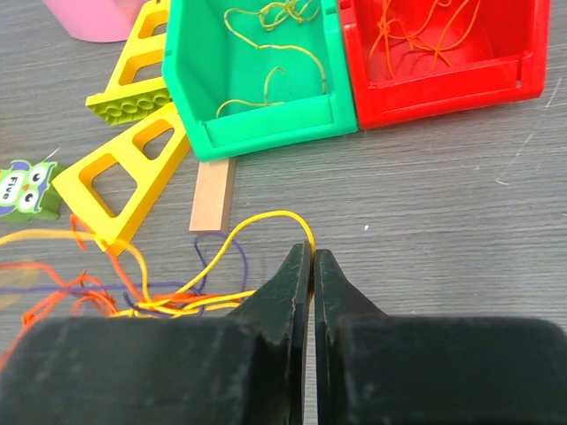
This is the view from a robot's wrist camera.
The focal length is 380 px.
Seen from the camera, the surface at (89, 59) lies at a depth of 0.419 metres.
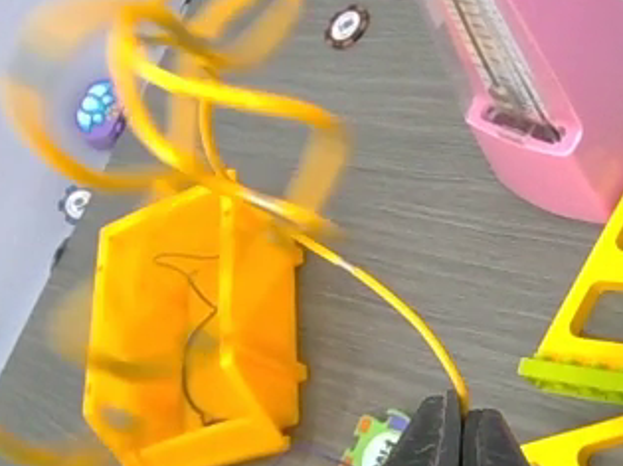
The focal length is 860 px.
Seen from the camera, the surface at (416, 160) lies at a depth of 0.593 metres.
